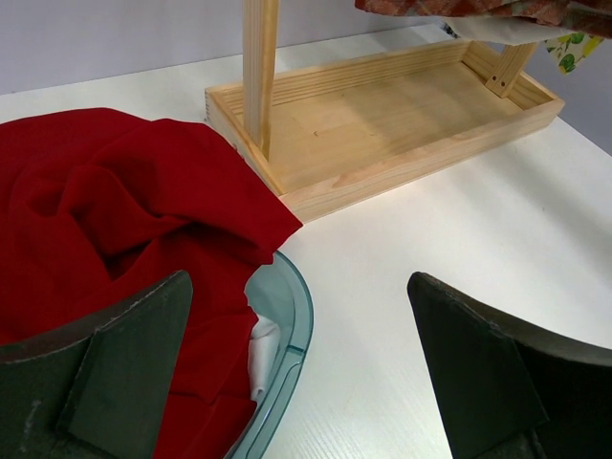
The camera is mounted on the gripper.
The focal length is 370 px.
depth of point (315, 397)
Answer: Its depth is about 0.355m.
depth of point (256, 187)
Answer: Its depth is about 0.368m.
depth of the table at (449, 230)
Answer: Its depth is about 0.501m.
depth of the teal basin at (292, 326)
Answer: Its depth is about 0.312m.
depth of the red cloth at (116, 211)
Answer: Its depth is about 0.247m.
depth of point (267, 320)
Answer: Its depth is about 0.332m.
